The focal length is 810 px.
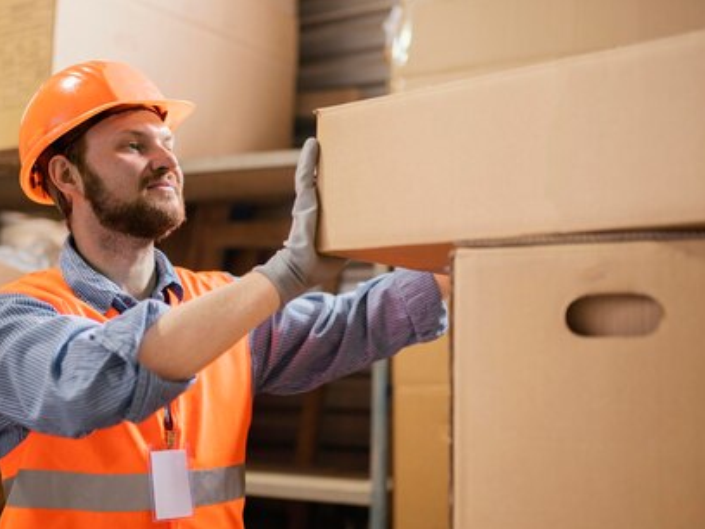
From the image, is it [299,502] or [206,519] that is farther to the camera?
[299,502]

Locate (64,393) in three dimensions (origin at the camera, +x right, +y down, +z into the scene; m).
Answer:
(-0.40, 0.18, 1.09)

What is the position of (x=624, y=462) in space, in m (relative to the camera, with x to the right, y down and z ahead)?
(0.26, 0.19, 0.80)

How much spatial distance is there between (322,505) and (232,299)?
1831 mm

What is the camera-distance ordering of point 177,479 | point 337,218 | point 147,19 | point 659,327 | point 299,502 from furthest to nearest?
point 299,502, point 147,19, point 177,479, point 337,218, point 659,327

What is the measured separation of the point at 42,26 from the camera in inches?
81.2

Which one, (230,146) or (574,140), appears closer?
(574,140)

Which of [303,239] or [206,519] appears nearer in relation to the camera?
[303,239]

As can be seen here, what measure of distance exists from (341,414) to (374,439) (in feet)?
2.51

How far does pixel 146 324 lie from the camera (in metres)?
1.11

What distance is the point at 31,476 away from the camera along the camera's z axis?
4.30 ft

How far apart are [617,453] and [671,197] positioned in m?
0.25

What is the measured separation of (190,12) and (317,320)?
125 cm

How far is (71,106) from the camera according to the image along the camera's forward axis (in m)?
1.64

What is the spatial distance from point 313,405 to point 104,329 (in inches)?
65.8

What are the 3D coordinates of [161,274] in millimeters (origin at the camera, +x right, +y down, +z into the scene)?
(-398, 20, 1661)

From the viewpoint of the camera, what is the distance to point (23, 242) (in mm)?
3076

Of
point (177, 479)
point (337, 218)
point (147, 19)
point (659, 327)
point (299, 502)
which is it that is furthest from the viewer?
point (299, 502)

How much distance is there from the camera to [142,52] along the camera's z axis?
7.30ft

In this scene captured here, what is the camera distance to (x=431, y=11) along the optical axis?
6.67 feet

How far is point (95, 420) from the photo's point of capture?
1.10 meters

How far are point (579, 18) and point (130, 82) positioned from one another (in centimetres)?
102

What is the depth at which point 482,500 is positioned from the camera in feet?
2.74
